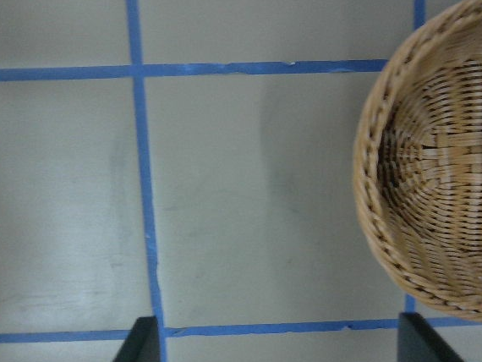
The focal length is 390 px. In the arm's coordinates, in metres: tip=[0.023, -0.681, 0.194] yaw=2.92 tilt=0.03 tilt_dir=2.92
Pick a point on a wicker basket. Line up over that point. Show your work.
Wicker basket: at (435, 144)
Going straight down, the gripper lands at: (254, 222)
Offset right in the picture ≈ 0.156 m
Offset up in the picture ≈ 0.067 m
Picture right, in the arm's axes = (cos(yaw), sin(yaw)) = (cos(2.92), sin(2.92)) = (-0.976, 0.220)
Picture up, in the arm's axes = (-sin(yaw), cos(yaw)) = (-0.220, -0.976)
Move = offset right × picture right + offset up × picture up = 0.156 × (-0.976, 0.220) + 0.067 × (-0.220, -0.976) = (-0.167, -0.031) m
Goal = tip + move = (0.023, -0.681) + (-0.167, -0.031) = (-0.144, -0.712) m
Distance to move = √((-0.167)² + (-0.031)²) = 0.170 m
Lined up to begin with (within 0.02 m)? 0.170 ≥ 0.02, so no
